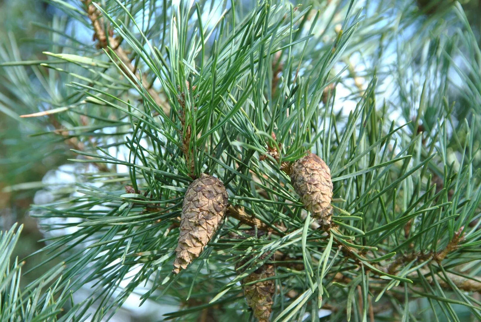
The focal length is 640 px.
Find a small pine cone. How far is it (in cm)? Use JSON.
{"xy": [199, 218], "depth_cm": 27.8}
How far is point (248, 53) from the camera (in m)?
0.270
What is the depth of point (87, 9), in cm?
35.4
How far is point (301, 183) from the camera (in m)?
0.275
